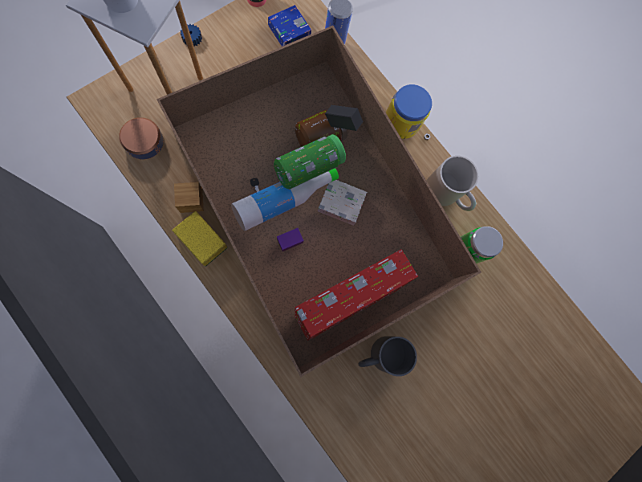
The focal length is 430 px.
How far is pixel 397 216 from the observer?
3.159ft

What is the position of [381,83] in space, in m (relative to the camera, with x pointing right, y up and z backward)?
(0.146, 0.378, -1.030)

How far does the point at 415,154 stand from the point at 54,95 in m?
1.487

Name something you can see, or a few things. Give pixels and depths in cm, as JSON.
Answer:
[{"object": "box", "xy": [289, 26], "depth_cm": 100.3}, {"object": "block", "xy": [343, 117], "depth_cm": 85.1}, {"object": "jar", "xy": [309, 161], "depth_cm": 81.6}]

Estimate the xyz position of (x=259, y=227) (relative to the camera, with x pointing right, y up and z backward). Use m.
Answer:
(-0.133, 0.029, -0.927)

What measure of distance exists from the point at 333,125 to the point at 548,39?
1625 mm

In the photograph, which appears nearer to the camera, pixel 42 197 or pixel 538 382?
pixel 538 382

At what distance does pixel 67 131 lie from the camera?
1659 millimetres

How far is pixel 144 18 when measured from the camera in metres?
0.716

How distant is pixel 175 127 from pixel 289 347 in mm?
544

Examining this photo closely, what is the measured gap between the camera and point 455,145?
1.809m

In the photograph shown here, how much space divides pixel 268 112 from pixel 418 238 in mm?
448

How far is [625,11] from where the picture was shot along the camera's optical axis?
2.038 metres

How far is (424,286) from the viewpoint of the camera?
0.936m

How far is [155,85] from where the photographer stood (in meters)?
0.973

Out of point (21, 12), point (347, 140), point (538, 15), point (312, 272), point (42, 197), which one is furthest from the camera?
point (538, 15)

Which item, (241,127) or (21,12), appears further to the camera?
(21,12)

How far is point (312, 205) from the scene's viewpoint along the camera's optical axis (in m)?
0.949
